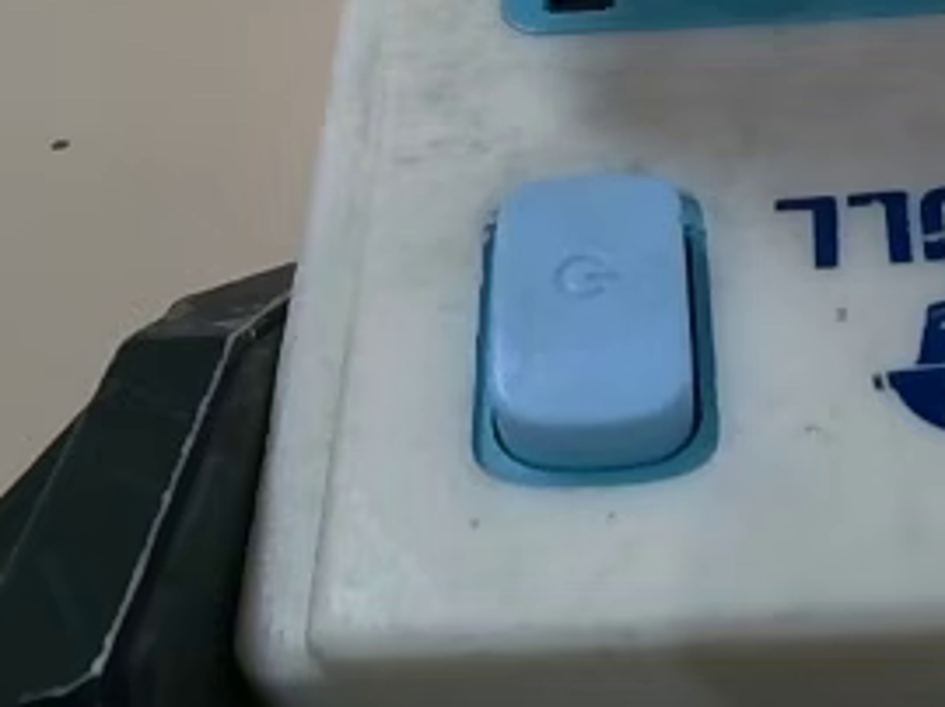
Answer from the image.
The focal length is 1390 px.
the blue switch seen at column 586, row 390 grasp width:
0.01 m
